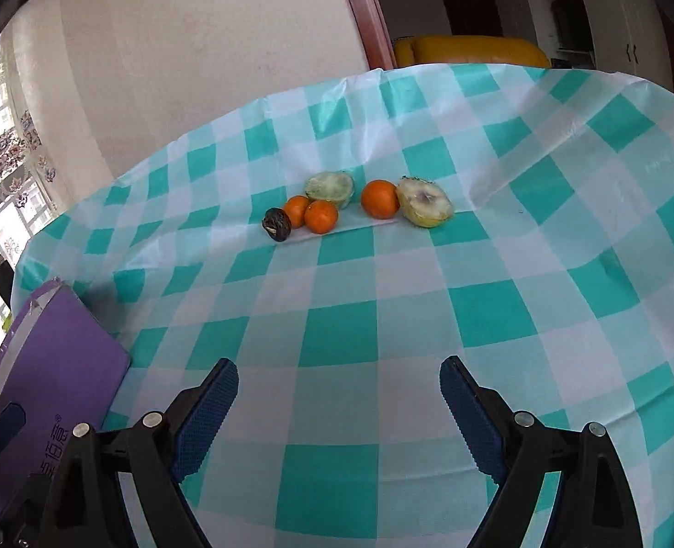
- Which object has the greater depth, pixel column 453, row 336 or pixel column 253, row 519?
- Pixel column 453, row 336.
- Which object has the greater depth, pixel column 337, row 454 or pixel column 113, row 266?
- Pixel column 113, row 266.
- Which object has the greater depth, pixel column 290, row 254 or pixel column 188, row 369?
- Pixel column 290, row 254.
